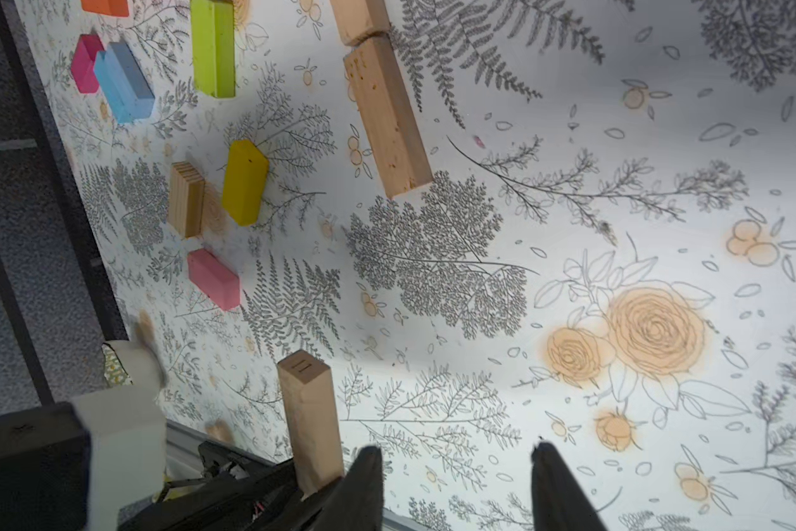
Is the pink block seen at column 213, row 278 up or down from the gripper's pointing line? down
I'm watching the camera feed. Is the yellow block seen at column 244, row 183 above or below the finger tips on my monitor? above
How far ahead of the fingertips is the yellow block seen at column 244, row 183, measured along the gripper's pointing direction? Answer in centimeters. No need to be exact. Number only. 23
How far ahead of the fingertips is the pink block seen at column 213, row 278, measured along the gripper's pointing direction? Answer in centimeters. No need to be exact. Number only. 26
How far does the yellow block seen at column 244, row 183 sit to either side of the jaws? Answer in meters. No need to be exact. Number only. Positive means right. -0.16
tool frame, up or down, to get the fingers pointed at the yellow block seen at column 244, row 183 down
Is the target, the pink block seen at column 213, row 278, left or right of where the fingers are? left
